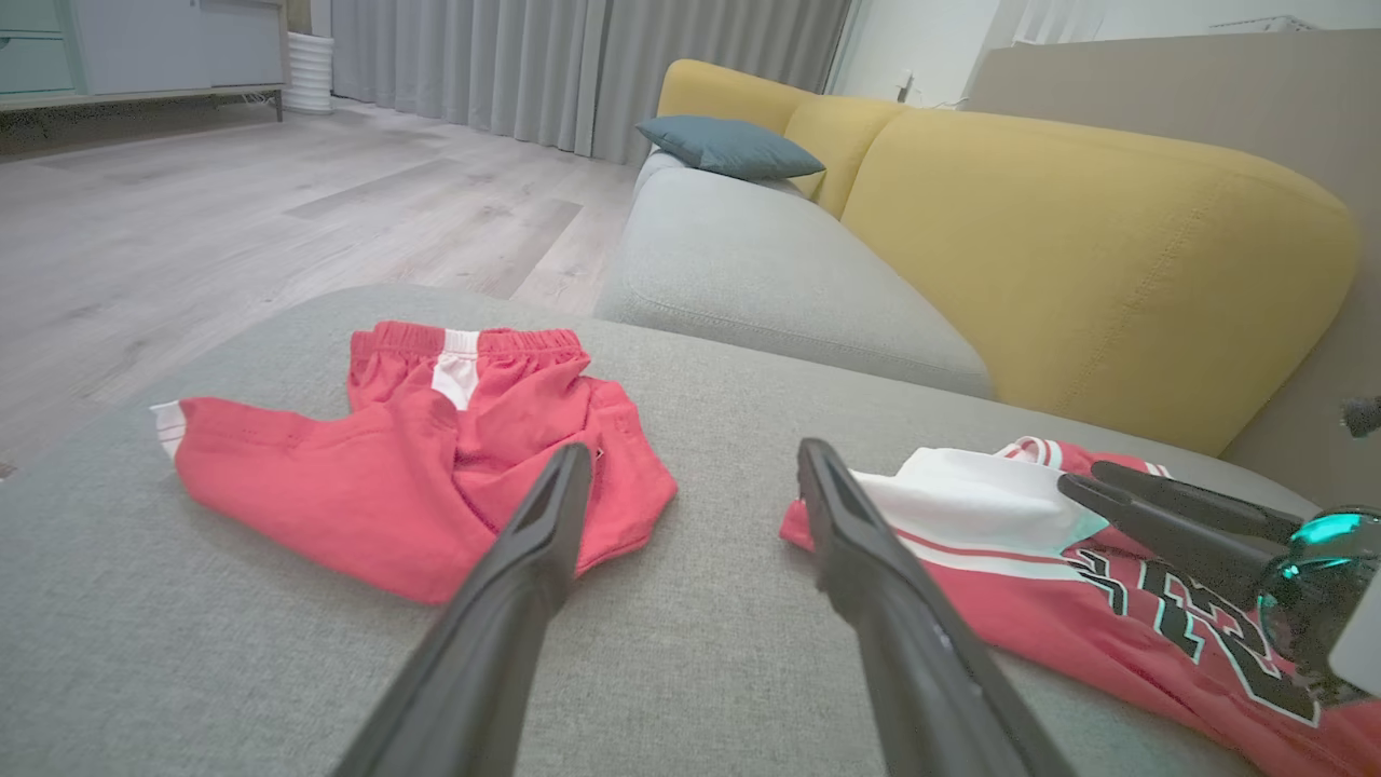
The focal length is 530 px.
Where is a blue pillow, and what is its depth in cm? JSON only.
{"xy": [728, 147], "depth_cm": 160.0}
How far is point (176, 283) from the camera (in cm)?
103.1
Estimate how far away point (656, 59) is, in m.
3.21
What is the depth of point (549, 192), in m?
2.35
